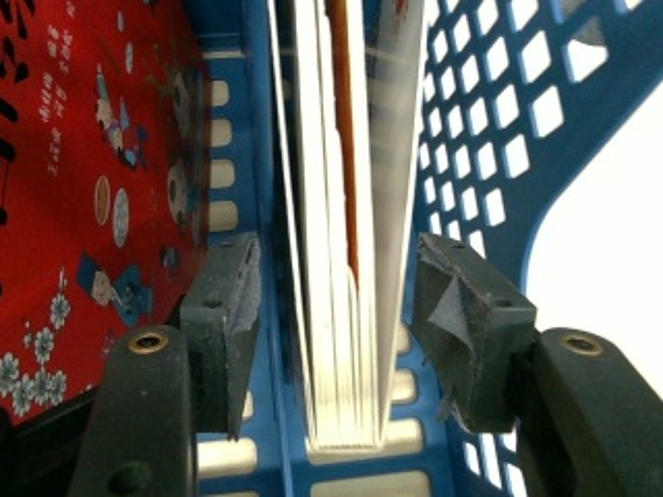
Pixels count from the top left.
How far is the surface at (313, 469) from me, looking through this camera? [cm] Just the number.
21.7
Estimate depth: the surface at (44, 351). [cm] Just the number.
8.9
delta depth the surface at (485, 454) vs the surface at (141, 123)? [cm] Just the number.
4.4
